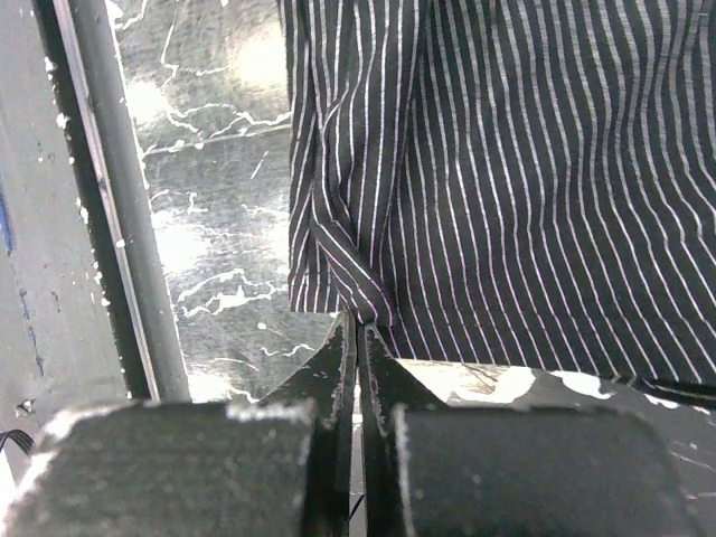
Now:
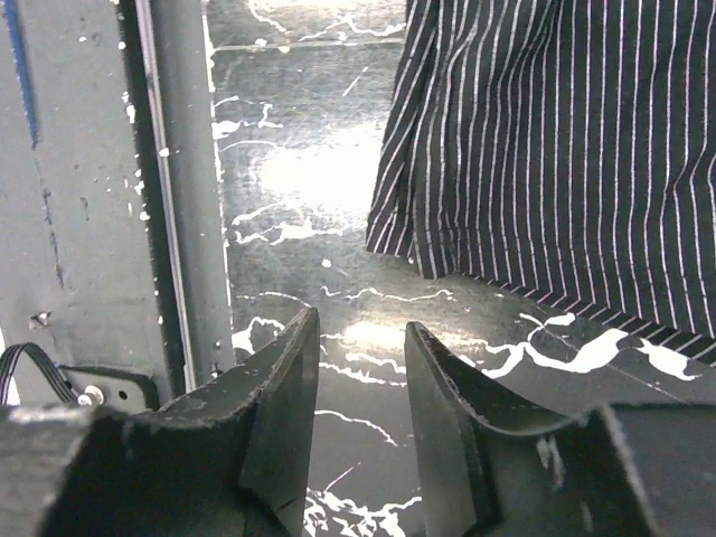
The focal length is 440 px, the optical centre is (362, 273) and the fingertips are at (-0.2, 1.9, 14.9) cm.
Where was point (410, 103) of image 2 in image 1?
[304, 178]
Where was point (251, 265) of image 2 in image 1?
[199, 335]
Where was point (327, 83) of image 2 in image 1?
[237, 169]
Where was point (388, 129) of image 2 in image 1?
[291, 203]
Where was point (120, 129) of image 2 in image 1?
[77, 229]
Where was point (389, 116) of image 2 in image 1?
[290, 192]
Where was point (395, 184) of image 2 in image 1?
[304, 249]
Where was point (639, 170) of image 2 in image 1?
[501, 215]
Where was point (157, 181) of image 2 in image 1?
[115, 270]
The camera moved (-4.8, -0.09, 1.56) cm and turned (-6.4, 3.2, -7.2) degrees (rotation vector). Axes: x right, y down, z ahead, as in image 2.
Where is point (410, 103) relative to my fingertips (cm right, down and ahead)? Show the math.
Same point in image 1: (304, 178)
Lens distortion: small
With the camera's turn undone = (304, 178) rotated by (6.4, -3.2, 7.2) degrees = (293, 116)
Disparity in x = 293 - 410 = -117 px
Pixels from centre = 293 - 362 = -69 px
Depth = (focal length × move right - pixels from centre × move ahead) / disparity = (440 × (-4.8) - (-69) × 1.56) / (-117) = (-2112 - (-107.64)) / (-117) = -2004.36 / (-117) = 17.1 cm
Right of the camera = (x - centre x) × depth / focal length = (410 - 362) × 17.1 / 440 = 1.9 cm
Down from the camera = (y - centre y) × depth / focal length = (103 - 273) × 17.1 / 440 = -6.6 cm
Offset = (right, down, depth) - fingertips = (1.9, -6.6, 17.1) - (-0.2, 1.9, 14.9) = (2.1, -8.5, 2.2) cm
Is that point where the fingertips would close? no
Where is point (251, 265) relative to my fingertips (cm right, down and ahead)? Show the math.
Same point in image 1: (199, 335)
Lens distortion: small
With the camera's turn undone = (199, 335) rotated by (6.4, -3.2, 7.2) degrees = (168, 264)
Disparity in x = 168 - 251 = -83 px
Pixels from centre = 168 - 362 = -194 px
Depth = (focal length × move right - pixels from centre × move ahead) / disparity = (440 × (-4.8) - (-194) × 1.56) / (-83) = (-2112 - (-302.64)) / (-83) = -1809.36 / (-83) = 21.8 cm
Right of the camera = (x - centre x) × depth / focal length = (251 - 362) × 21.8 / 440 = -5.5 cm
Down from the camera = (y - centre y) × depth / focal length = (265 - 273) × 21.8 / 440 = -0.4 cm
Offset = (right, down, depth) - fingertips = (-5.5, -0.4, 21.8) - (-0.2, 1.9, 14.9) = (-5.3, -2.3, 6.9) cm
Is that point where the fingertips would close? no
